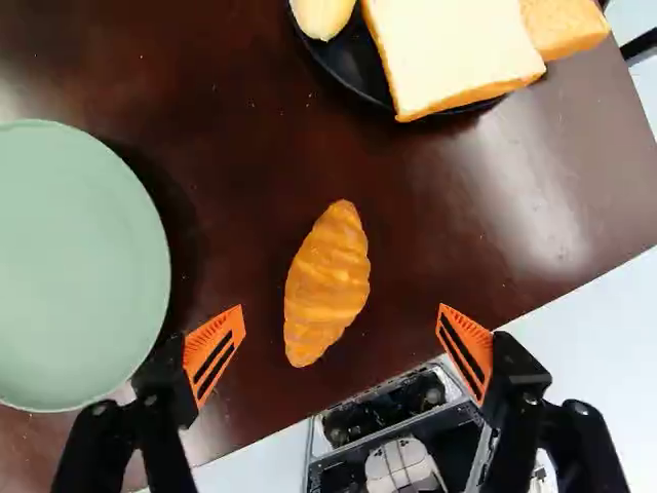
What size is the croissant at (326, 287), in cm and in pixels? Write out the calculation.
Real size: about 12.0 cm
Edges: (324, 350), (330, 205)
Apparent size = sqrt((330 - 324)^2 + (350 - 205)^2) = 145 px
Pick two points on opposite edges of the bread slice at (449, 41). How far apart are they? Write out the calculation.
Real size: about 10.5 cm
Edges: (383, 61), (522, 21)
Apparent size = sqrt((522 - 383)^2 + (61 - 21)^2) = 145 px
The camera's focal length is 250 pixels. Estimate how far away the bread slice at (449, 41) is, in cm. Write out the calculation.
Depth = focal length * real size / apparent size = 250 * 10.5 / 145 = 18.1 cm
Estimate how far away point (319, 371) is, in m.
0.232
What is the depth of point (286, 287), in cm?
19.5
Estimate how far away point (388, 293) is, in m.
0.230
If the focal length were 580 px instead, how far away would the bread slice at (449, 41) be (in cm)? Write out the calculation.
Depth = focal length * real size / apparent size = 580 * 10.5 / 145 = 42.0 cm
